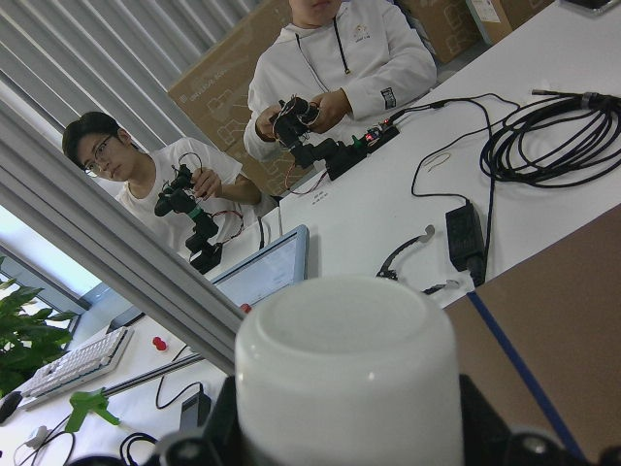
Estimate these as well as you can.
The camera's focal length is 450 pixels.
distance from camera to the point at 316,285 in cm? -> Roughly 13.4 cm.
distance from camera to the point at 225,92 in cm? -> Roughly 273.4 cm.
distance from camera to the point at 176,147 in cm? -> Roughly 154.8 cm.
distance from camera to the point at 533,52 in cm? -> Roughly 93.3 cm.
distance from camera to the point at 323,295 in cm? -> Roughly 12.9 cm.
distance from camera to the point at 199,413 in cm? -> Roughly 77.0 cm.
i need the depth for the point at 314,120
(in cm) -> Roughly 121.7 cm.
Please give distance of the point at 199,413 from the point at 533,52. (in cm) -> Roughly 95.6 cm.
